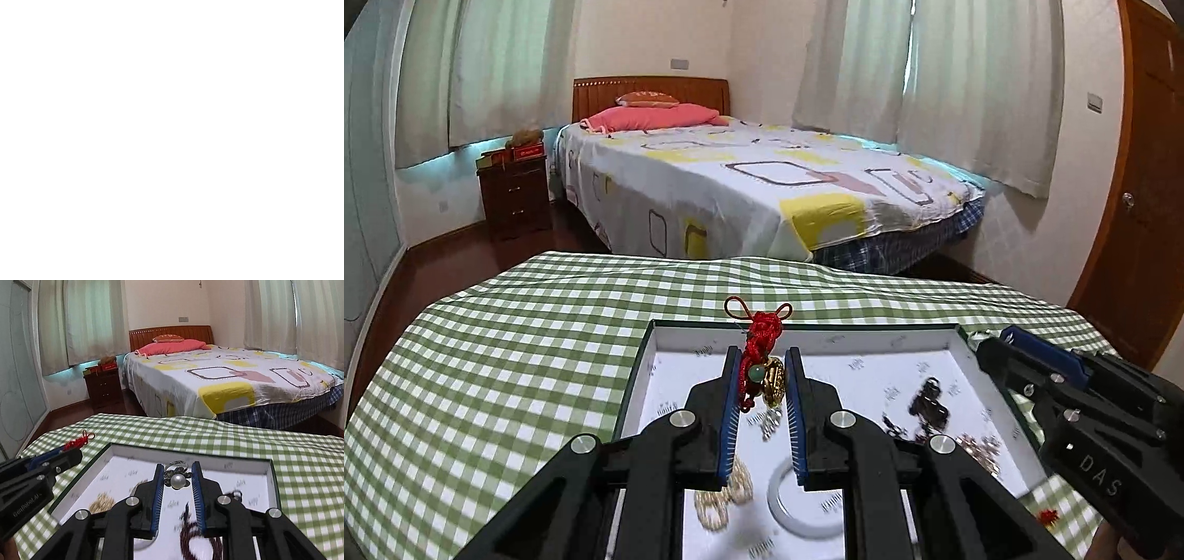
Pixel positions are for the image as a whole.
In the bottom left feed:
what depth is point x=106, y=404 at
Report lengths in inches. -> ~83.2 in
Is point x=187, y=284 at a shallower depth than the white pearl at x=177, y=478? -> no
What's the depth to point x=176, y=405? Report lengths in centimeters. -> ~64.6 cm
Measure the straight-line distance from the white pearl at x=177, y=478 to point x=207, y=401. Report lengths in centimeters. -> ~41.2 cm
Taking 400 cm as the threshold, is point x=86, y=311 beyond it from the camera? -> no
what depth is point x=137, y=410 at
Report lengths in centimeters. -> ~189.8 cm
